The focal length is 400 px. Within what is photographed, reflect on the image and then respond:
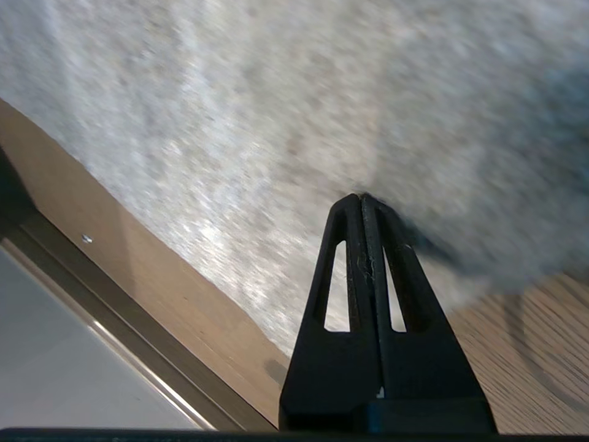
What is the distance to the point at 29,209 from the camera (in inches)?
25.09

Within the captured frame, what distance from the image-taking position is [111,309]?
62.2cm

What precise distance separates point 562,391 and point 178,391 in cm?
57.6

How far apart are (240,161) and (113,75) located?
7.5 centimetres

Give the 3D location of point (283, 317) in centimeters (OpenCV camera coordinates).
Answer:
(-0.6, 5.5, 22.6)

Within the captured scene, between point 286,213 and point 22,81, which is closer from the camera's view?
point 286,213

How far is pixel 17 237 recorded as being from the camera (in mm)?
626

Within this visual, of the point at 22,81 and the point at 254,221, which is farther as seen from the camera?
the point at 22,81

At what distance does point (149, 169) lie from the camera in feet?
0.722

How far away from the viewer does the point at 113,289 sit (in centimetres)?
63.1

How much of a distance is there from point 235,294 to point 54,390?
47.3 centimetres

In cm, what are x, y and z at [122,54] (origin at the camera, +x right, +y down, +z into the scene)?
(-7.1, -6.9, 17.1)

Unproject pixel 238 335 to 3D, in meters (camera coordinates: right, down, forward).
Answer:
(-0.051, 0.107, 0.374)

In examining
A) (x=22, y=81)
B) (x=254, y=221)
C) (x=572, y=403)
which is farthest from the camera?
(x=22, y=81)

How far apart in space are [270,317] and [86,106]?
0.153 m

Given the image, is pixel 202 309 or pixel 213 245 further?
pixel 202 309

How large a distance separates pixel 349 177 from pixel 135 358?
0.584m

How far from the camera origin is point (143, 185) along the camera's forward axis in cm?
23.8

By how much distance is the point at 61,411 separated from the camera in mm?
565

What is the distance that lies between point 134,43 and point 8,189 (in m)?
0.600

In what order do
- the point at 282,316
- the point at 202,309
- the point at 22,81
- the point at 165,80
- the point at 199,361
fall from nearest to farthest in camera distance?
the point at 165,80, the point at 282,316, the point at 22,81, the point at 202,309, the point at 199,361

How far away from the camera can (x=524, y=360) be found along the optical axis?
5.21 inches

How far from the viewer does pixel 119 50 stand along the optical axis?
0.561 ft
